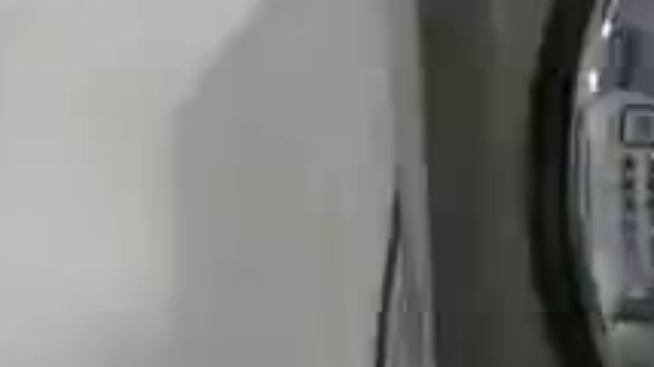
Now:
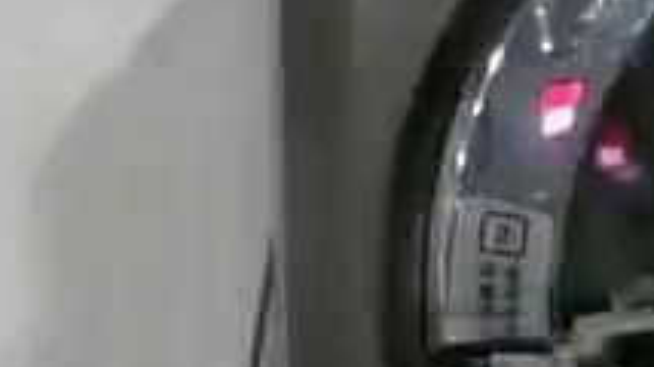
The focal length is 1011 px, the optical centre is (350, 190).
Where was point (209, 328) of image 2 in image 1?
[339, 279]
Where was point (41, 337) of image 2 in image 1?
[176, 290]
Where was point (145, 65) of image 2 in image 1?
[268, 20]
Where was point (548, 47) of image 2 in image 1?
out of view
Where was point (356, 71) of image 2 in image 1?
out of view
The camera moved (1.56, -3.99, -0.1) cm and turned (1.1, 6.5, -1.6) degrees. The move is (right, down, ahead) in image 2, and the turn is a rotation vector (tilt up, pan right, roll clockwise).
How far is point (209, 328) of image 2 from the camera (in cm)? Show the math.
Match in image 1: (339, 279)
Lens distortion: small
With the camera's turn undone = (339, 279) rotated by (-1.1, -6.5, 1.6) degrees = (221, 297)
Disparity in y = 297 - 328 = -31 px
Pixels from centre = 297 - 190 = 107 px
Depth = (focal length * move down - pixels from centre * move ahead) / disparity = (1011 * (-3.99) - 107 * (-0.1)) / (-31) = (-4033.89 - (-10.7)) / (-31) = -4023.19 / (-31) = 129.8 cm
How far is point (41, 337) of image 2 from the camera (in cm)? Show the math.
Match in image 1: (176, 290)
Lens distortion: small
With the camera's turn undone = (176, 290) rotated by (-1.1, -6.5, 1.6) degrees = (51, 306)
Disparity in y = 306 - 337 = -31 px
Pixels from centre = 306 - 190 = 116 px
Depth = (focal length * move down - pixels from centre * move ahead) / disparity = (1011 * (-3.99) - 116 * (-0.1)) / (-31) = (-4033.89 - (-11.6)) / (-31) = -4022.29 / (-31) = 129.8 cm
